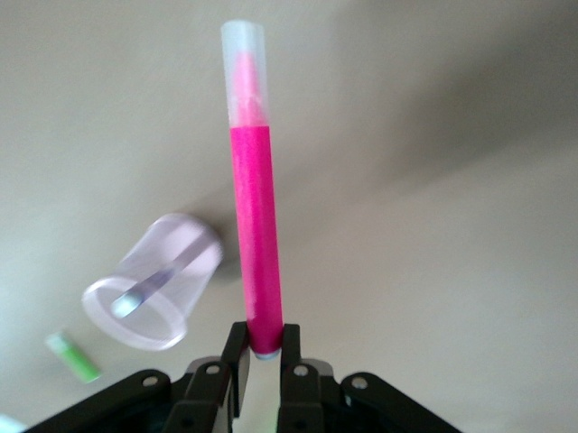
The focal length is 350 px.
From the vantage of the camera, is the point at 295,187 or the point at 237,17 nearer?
the point at 237,17

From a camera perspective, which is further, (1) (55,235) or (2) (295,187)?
(1) (55,235)

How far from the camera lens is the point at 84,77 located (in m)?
0.286

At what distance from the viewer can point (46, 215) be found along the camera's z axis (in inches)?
15.99

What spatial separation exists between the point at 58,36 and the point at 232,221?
20.4 centimetres

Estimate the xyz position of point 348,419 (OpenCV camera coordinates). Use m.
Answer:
(0.017, 0.062, 0.106)

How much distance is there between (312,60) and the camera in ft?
0.778

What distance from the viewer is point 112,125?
12.12 inches

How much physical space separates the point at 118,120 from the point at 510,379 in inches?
18.89

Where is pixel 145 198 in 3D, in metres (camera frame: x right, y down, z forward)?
(-0.146, -0.020, 0.350)

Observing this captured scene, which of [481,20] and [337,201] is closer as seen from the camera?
[481,20]

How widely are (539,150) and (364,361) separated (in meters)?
0.305

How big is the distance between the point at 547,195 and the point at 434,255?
0.096 meters

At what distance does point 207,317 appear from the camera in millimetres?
453

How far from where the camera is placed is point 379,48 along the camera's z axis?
0.223 metres

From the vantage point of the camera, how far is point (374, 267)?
0.334 m

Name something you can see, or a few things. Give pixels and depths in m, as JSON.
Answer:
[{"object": "pen", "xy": [252, 244], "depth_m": 0.135}]

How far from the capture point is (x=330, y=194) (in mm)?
297
